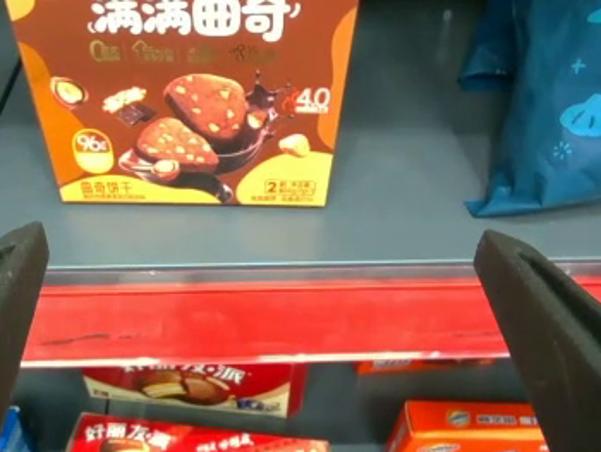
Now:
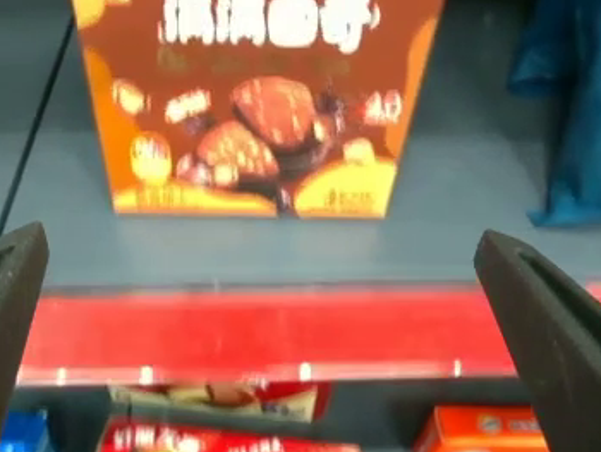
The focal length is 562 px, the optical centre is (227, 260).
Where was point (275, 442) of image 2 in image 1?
[245, 436]
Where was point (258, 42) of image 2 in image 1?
[185, 36]
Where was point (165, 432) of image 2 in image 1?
[137, 427]
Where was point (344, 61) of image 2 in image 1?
[269, 53]
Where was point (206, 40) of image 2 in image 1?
[135, 35]
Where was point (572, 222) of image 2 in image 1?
[506, 211]
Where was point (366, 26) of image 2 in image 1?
[287, 18]
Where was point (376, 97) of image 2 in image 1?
[304, 87]
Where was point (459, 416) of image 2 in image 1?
[428, 410]
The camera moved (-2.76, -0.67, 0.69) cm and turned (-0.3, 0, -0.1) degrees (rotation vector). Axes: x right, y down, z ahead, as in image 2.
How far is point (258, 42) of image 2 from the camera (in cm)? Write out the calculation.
Same point in image 1: (185, 36)
Lens distortion: small
With the camera's turn undone = (185, 36) rotated by (0.3, 0, 0.1) degrees = (185, 33)
Disparity in x = 185 - 258 = -73 px
Pixels from centre = 185 - 227 = -42 px
Depth = (focal length × move right - pixels from centre × move ahead) / disparity = (562 × (-2.76) - (-42) × 0.69) / (-73) = (-1551.12 - (-28.98)) / (-73) = -1522.14 / (-73) = 20.9 cm
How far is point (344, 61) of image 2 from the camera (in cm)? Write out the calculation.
Same point in image 1: (269, 53)
Lens distortion: small
With the camera's turn undone = (269, 53) rotated by (0.3, 0, 0.1) degrees = (269, 50)
Disparity in x = 269 - 344 = -75 px
Pixels from centre = 269 - 227 = 42 px
Depth = (focal length × move right - pixels from centre × move ahead) / disparity = (562 × (-2.76) - 42 × 0.69) / (-75) = (-1551.12 - 28.98) / (-75) = -1580.1 / (-75) = 21.1 cm
